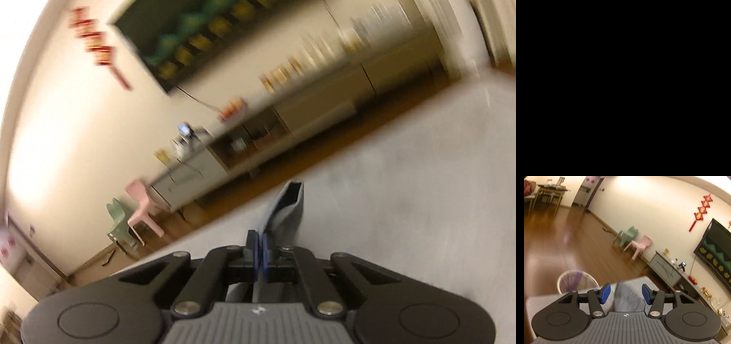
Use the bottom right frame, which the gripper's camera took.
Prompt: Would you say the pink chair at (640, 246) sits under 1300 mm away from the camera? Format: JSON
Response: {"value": false}

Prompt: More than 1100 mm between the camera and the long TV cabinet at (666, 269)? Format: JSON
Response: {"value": true}

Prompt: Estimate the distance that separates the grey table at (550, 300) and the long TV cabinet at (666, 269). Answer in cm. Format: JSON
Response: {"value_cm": 162.5}

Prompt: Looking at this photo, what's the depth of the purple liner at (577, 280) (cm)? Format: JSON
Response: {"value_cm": 62.1}

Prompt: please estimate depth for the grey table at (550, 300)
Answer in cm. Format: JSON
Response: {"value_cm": 21.3}

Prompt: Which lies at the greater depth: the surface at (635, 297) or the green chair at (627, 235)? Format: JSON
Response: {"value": "green chair at (627, 235)"}

